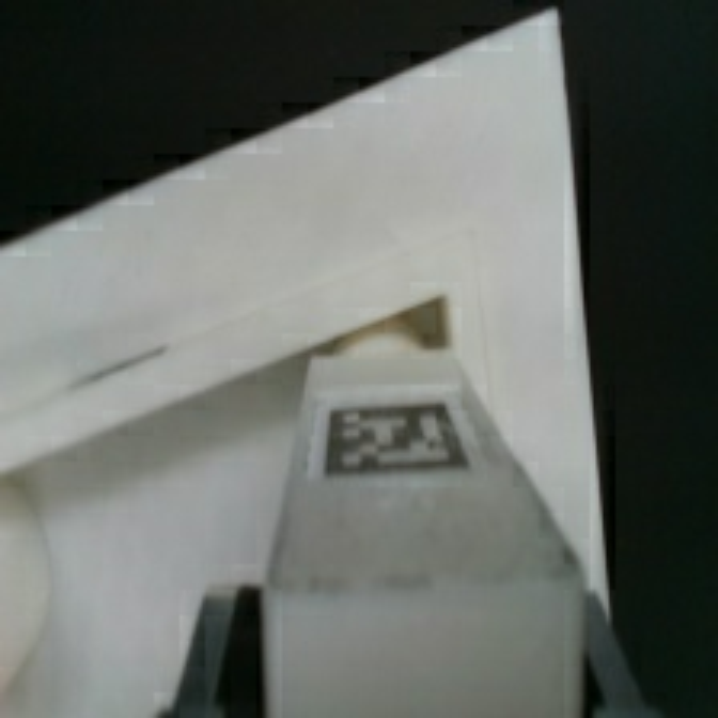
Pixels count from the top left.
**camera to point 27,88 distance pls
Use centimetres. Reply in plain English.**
The depth is 13.7 centimetres.

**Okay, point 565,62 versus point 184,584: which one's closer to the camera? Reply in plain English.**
Point 565,62.

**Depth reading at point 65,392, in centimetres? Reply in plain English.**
Somewhere near 11.8 centimetres.

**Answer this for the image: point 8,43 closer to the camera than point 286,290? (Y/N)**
N.

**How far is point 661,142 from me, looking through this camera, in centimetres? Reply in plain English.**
About 12.7 centimetres from the camera.

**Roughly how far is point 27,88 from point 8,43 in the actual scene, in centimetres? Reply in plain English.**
Close to 0.8 centimetres.

